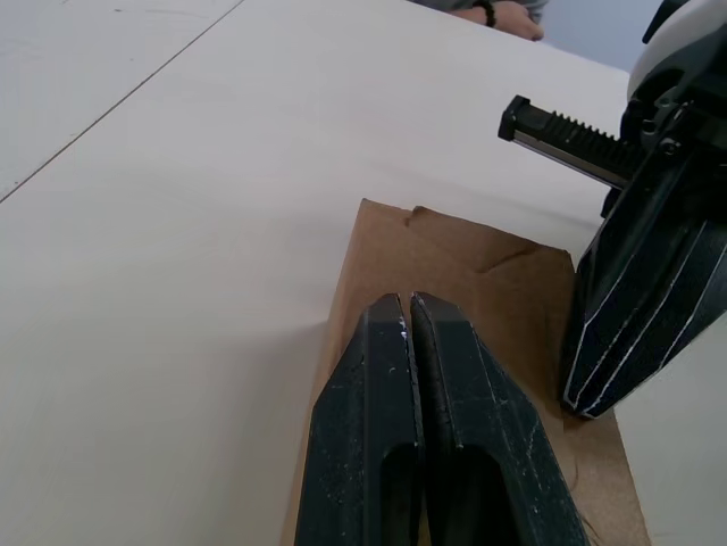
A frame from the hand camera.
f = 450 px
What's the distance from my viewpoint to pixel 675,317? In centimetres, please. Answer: Close to 9.3 centimetres.
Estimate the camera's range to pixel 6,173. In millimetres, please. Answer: About 213 millimetres.
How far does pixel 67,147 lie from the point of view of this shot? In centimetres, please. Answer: Roughly 23.5 centimetres.
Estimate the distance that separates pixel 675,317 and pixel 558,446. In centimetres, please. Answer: 3.7 centimetres or so.
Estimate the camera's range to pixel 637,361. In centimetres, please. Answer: Depth: 9.2 centimetres.
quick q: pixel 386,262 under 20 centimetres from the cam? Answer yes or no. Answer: Yes.
